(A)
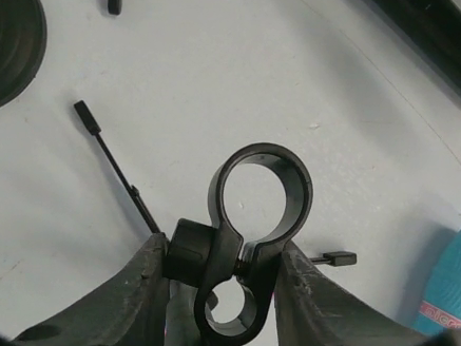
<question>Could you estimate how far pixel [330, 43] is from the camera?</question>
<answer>32.9 centimetres</answer>
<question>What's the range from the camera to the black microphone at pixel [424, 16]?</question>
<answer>30.8 centimetres</answer>
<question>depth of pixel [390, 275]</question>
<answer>33.1 centimetres</answer>
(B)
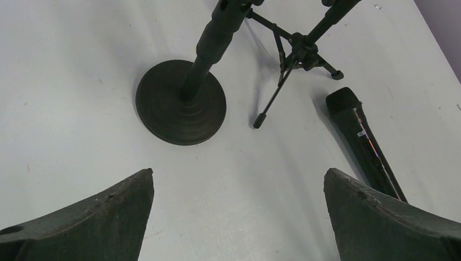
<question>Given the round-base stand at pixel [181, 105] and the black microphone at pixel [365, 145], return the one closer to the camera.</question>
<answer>the round-base stand</answer>
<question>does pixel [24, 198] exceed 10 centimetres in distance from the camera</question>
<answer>yes</answer>
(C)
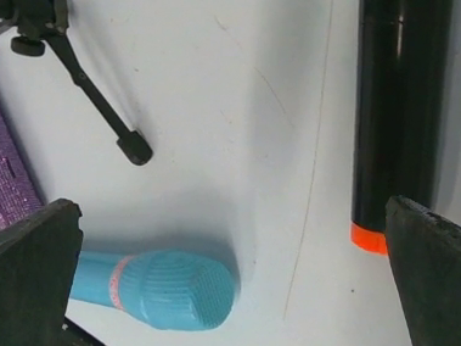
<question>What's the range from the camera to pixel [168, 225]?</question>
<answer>33.4 centimetres</answer>
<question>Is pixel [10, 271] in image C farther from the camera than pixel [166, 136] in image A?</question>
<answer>no</answer>
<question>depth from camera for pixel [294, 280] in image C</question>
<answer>28.3 centimetres</answer>
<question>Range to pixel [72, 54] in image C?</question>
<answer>33.9 centimetres</answer>
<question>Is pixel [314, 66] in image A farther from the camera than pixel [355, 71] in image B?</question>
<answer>no</answer>
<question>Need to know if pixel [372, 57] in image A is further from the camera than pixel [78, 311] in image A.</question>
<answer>yes</answer>
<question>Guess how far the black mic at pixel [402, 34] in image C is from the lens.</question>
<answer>19.5 centimetres</answer>
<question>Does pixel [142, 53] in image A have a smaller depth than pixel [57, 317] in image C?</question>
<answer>no</answer>
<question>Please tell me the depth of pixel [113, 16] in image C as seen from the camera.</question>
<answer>33.2 centimetres</answer>
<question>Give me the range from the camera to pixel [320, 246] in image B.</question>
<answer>36.5 centimetres</answer>
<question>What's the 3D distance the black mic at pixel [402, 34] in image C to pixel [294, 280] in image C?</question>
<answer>14.4 centimetres</answer>
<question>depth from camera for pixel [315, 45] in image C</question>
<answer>25.1 centimetres</answer>
